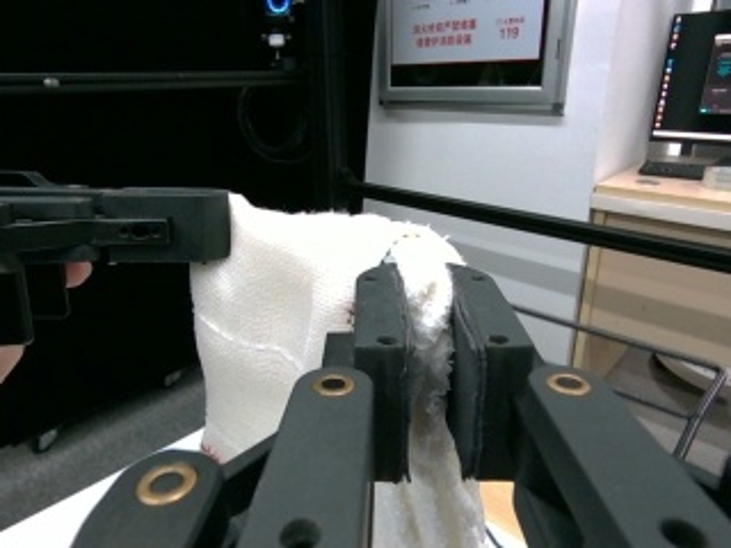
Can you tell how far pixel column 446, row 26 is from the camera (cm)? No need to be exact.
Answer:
143 centimeters
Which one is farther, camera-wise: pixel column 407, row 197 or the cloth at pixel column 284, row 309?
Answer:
pixel column 407, row 197
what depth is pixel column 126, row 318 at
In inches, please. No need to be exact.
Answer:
60 inches
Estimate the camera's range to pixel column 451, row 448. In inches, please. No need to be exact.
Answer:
4 inches
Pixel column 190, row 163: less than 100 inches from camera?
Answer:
yes
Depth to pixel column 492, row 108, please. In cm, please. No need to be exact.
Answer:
141 centimeters
